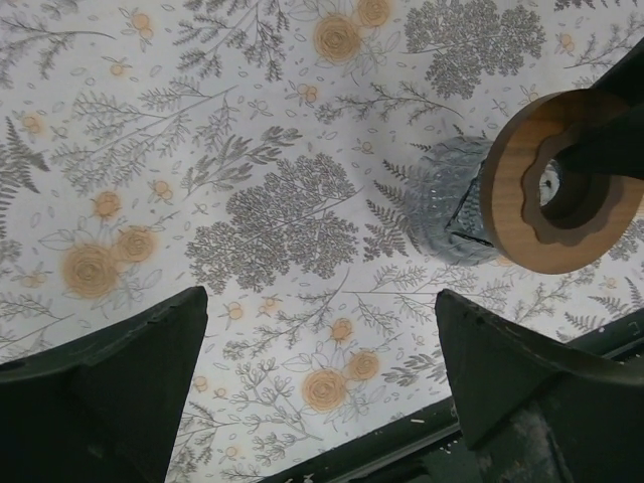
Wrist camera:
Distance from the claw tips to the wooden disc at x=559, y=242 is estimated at 151 mm.
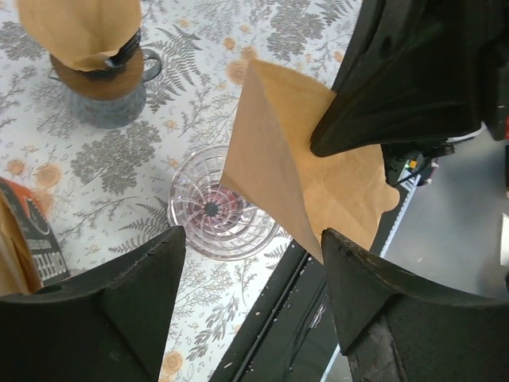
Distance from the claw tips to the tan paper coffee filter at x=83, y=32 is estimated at 329 mm.
